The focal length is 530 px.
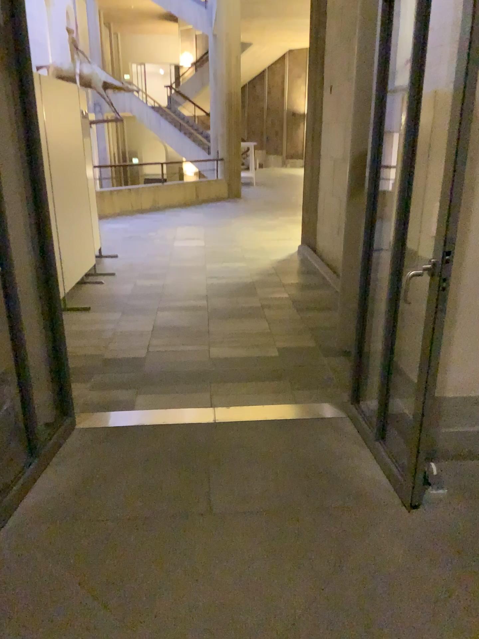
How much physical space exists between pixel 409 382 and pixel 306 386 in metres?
0.88

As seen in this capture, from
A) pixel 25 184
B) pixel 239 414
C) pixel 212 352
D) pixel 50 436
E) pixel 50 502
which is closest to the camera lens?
pixel 50 502

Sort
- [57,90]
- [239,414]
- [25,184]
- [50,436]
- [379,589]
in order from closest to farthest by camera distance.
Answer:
1. [379,589]
2. [25,184]
3. [50,436]
4. [239,414]
5. [57,90]

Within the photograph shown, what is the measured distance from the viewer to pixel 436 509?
2.24 metres

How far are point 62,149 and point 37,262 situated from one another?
90.8 inches

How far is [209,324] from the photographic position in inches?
172

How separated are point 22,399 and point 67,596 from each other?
98 centimetres

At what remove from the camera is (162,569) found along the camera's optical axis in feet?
6.36

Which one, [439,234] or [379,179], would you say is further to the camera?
[379,179]

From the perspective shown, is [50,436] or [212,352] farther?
[212,352]

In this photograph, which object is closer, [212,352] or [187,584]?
[187,584]

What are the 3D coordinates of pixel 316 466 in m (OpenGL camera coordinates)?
(0.37, -0.73, -2.53)

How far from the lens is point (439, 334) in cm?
206

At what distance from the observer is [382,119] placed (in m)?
2.34

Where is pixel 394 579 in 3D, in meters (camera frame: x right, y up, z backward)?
(0.55, -0.95, -1.89)

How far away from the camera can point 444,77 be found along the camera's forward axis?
5.81ft

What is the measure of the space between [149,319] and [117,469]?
2103 millimetres

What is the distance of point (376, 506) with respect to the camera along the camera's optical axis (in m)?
2.26

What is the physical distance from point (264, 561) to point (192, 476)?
601 mm

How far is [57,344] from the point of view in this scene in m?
2.78

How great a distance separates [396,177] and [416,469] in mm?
1253

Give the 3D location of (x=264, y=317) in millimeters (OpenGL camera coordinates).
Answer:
(220, -38, -4508)

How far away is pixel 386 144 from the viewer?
229cm
